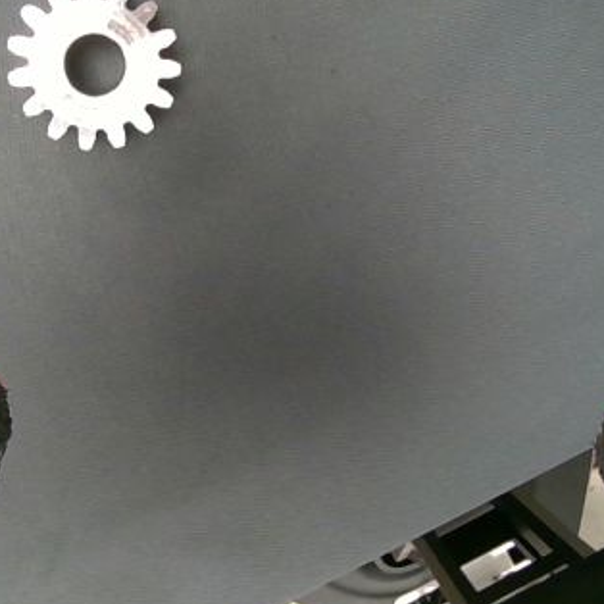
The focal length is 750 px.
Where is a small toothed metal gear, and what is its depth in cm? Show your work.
Location: (72, 20)
Endpoints: (42, 113), (152, 2)
Size in the image = √((152 - 42)² + (113 - 2)²) = 156 px
Real size ≈ 3.9 cm
Depth = focal length × real size / size in the image = 750 × 3.9 / 156 = 18.8 cm
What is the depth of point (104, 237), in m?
0.215
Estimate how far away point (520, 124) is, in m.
0.224
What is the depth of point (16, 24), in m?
0.197
